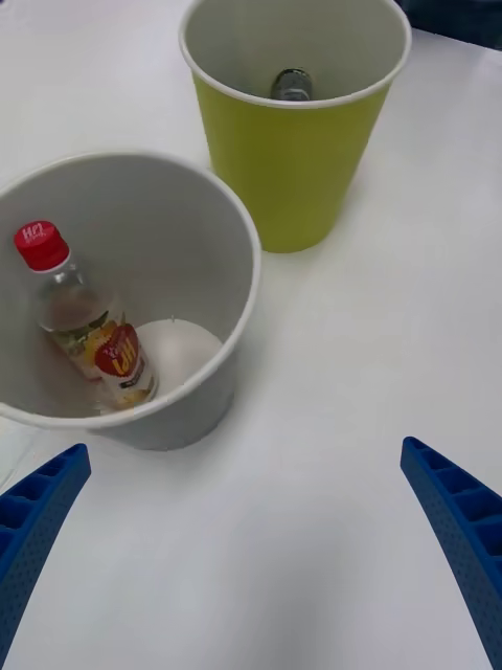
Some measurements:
camera distance difference the green bin at (298,172) vs the plastic bottle at (90,326) (metres): 0.08
depth to the can at (292,85) (metres): 0.44
farther of the spot at pixel (415,363) and the spot at pixel (110,552): spot at pixel (415,363)
